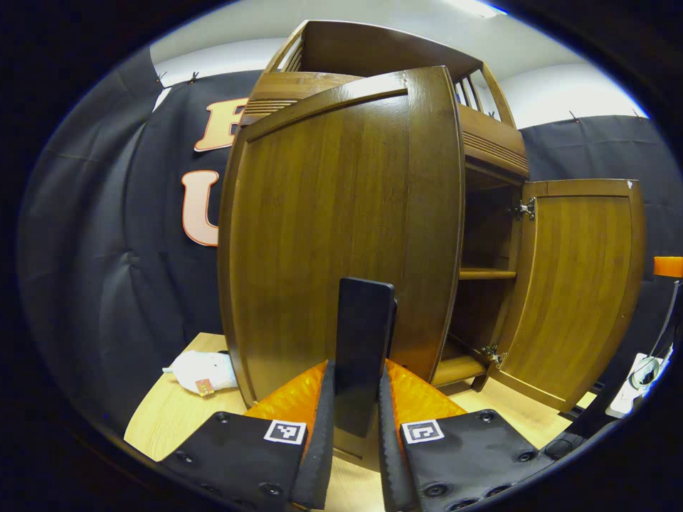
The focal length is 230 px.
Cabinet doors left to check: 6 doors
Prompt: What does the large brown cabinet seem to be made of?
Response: Wood

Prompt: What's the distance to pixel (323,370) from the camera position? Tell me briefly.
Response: It's 4.7 in away.

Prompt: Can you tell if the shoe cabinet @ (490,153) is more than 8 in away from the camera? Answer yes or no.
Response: Yes.

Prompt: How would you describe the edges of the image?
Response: Dark, with fisheye distortion

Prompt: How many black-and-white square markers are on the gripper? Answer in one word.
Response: Two

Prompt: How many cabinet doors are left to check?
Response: There are 6 doors left to check.

